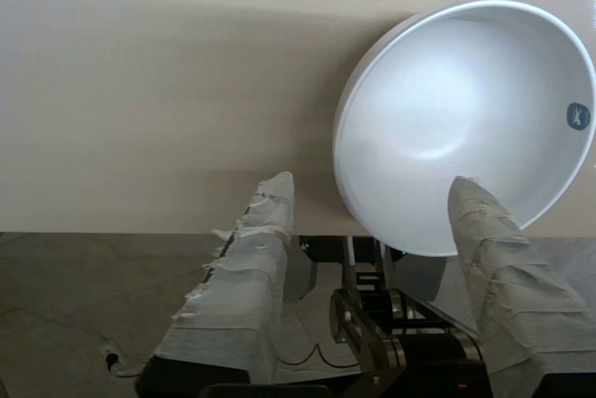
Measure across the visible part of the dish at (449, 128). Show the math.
Real span ≈ 11.1 cm
Opposite edges: (335, 174), (595, 72)
Apparent span = √((595 − 335)² + (174 − 72)²) = 279 px
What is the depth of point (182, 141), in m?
0.212
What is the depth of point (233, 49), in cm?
19.2
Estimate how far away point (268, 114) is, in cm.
21.1
